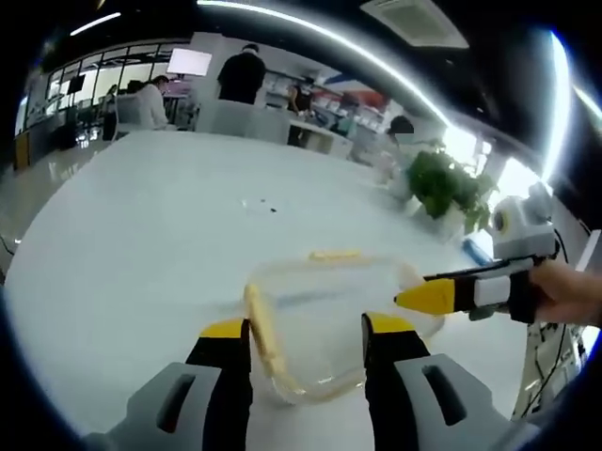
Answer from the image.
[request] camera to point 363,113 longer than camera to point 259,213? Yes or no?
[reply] Yes.
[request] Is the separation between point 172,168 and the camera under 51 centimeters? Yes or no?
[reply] Yes.
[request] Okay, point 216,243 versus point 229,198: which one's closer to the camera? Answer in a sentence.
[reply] Point 216,243 is closest.
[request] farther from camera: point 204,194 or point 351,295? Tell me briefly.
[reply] Probably point 204,194.
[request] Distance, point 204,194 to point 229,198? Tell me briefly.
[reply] Looks like 4.9 centimeters.
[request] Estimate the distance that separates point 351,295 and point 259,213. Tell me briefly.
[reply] Just about 19.6 centimeters.
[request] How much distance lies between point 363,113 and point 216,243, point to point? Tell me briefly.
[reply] Approximately 517.6 centimeters.
